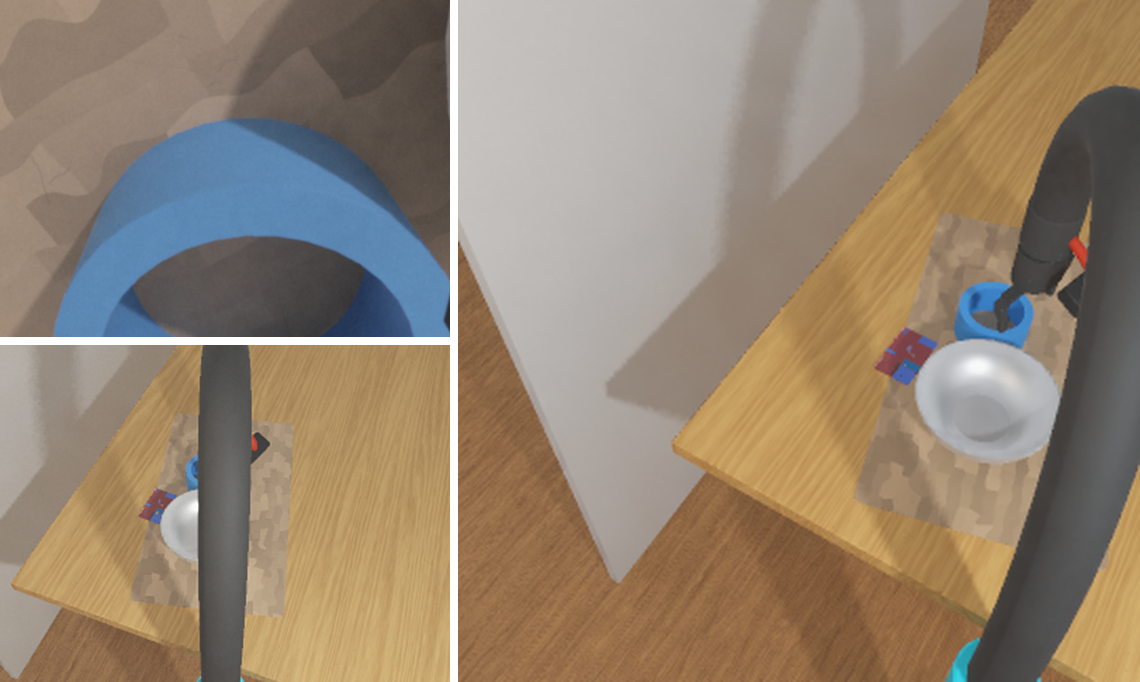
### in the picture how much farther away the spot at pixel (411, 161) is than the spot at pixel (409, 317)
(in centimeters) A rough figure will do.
4

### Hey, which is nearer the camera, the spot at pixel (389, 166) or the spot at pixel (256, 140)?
spot at pixel (256, 140)

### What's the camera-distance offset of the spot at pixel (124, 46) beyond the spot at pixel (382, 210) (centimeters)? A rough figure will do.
3

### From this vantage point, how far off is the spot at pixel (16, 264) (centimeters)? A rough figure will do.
18

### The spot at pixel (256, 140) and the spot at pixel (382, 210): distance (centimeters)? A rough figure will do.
4

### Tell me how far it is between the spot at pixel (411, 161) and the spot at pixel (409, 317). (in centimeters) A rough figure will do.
5

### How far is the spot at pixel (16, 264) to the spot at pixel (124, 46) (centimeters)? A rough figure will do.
8

